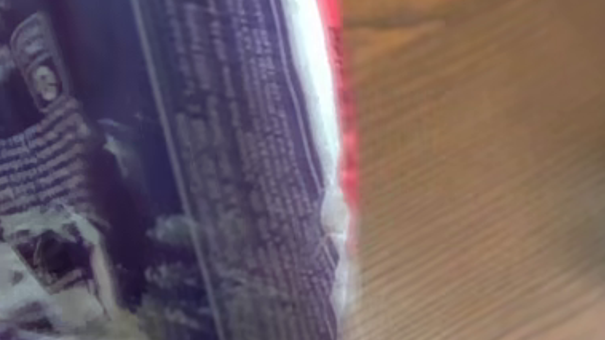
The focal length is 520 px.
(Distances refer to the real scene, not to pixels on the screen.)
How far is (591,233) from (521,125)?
0.083 meters

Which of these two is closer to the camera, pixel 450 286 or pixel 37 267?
pixel 37 267

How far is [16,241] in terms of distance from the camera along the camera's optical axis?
0.504 ft

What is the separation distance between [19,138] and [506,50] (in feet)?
0.672

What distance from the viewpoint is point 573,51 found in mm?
261

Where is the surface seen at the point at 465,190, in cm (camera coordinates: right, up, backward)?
(7.3, -1.0, -24.7)

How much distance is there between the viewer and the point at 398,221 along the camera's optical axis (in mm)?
234

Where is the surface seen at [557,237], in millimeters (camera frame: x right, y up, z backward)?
(129, -34, -280)

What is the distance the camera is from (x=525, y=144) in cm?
25.7

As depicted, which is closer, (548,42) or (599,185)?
(548,42)

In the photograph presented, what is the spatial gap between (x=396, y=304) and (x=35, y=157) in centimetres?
16.7

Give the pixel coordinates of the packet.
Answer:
(99,190)

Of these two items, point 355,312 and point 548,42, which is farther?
point 548,42

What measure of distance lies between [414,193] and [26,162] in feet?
0.518

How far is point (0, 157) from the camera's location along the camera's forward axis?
0.491 feet

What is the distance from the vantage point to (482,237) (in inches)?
10.13

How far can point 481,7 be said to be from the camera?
0.768ft

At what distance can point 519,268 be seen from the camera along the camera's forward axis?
27.1cm
